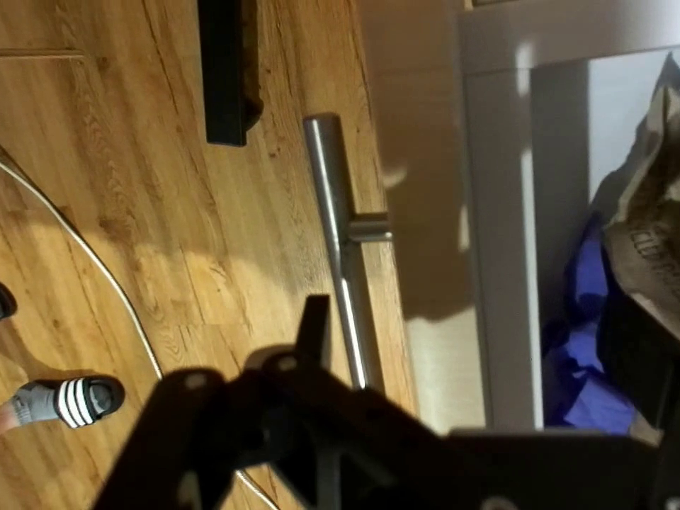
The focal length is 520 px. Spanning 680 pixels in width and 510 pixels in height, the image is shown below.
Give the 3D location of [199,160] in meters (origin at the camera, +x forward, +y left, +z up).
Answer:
(1.046, 0.277, 0.188)

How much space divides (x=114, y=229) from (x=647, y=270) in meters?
1.164

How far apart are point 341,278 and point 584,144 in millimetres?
101

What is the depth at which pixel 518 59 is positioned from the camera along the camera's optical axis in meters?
0.126

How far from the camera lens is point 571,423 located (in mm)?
184

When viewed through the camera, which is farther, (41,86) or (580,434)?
(41,86)

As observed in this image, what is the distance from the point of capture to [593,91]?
7.17 inches

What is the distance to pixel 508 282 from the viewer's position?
0.148 meters

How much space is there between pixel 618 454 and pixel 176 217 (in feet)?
3.608

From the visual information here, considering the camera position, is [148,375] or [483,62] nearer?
[483,62]

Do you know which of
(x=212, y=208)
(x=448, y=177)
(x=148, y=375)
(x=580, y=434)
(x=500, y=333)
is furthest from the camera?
(x=148, y=375)

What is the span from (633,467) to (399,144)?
0.080 metres

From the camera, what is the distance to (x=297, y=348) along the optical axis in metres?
0.123

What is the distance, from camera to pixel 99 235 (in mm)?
1185

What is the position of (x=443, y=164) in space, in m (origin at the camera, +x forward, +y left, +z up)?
(0.120, -0.024, 0.021)

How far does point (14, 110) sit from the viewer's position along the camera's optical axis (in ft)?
3.701

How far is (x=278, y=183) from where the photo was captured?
1.014 meters

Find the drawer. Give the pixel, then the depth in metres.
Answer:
(500, 248), 0.144 metres
